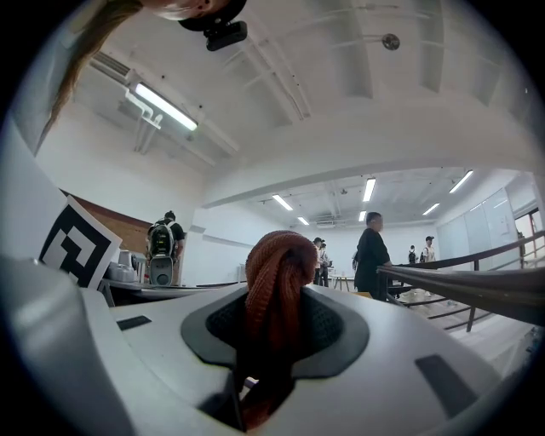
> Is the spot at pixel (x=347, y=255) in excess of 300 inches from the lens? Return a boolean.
false
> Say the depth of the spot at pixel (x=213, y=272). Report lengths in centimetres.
~367.2 centimetres
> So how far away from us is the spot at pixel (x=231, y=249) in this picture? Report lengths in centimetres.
~437.1 centimetres
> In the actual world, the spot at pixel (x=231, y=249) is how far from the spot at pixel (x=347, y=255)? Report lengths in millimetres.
~5035 millimetres
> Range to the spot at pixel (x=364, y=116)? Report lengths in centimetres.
~140.8 centimetres
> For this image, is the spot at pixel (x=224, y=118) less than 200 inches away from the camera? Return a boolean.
true
